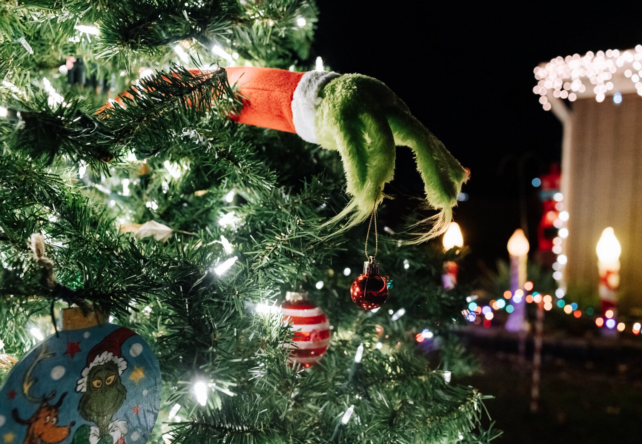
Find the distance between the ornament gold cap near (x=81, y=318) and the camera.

430 mm

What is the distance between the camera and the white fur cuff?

488 mm

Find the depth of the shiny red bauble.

509 mm

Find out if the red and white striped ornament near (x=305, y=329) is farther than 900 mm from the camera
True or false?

false

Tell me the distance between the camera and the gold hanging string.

498 mm

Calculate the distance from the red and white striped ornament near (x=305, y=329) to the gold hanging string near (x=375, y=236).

149 mm

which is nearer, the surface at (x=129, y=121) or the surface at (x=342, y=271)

the surface at (x=129, y=121)

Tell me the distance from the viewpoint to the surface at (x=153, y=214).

655 mm

